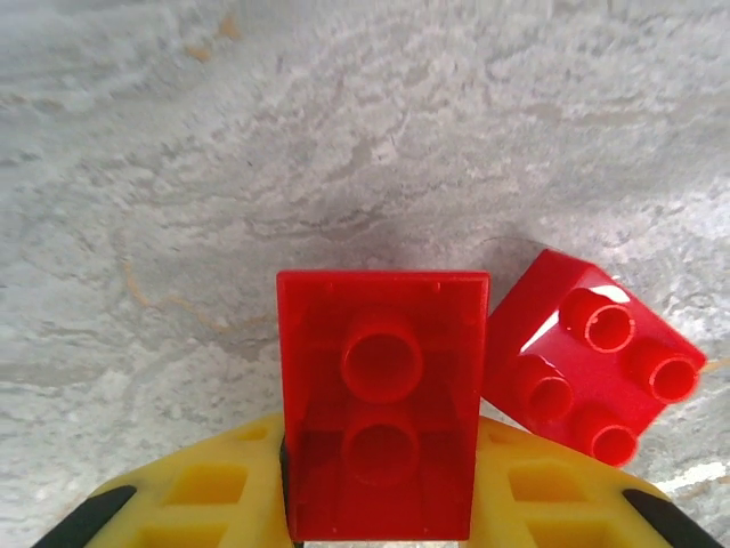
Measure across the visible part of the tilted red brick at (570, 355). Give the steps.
Actual size ≈ 3.6 cm
Edge pixels: (503, 301), (651, 420)
Apparent size = sqrt((651 - 503)^2 + (420 - 301)^2) = 190 px
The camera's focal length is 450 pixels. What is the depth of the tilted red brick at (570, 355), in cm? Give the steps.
Depth = focal length * actual size / apparent size = 450 * 3.6 / 190 = 8.5 cm
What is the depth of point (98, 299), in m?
0.095
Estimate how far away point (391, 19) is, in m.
0.087
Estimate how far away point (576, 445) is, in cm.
8.5
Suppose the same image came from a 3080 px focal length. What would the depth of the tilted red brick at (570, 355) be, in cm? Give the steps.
Depth = focal length * actual size / apparent size = 3080 * 3.6 / 190 = 58.4 cm
